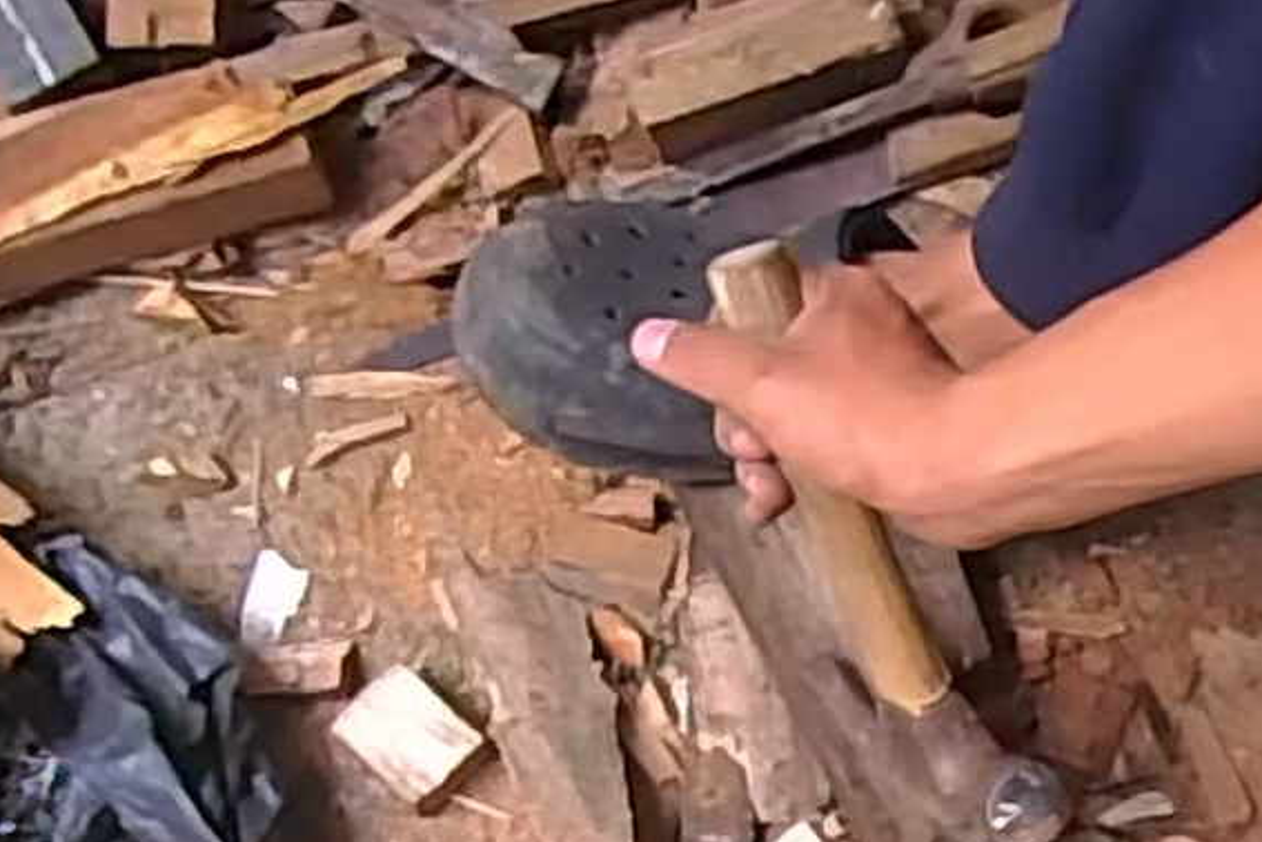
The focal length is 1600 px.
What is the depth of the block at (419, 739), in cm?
70.8
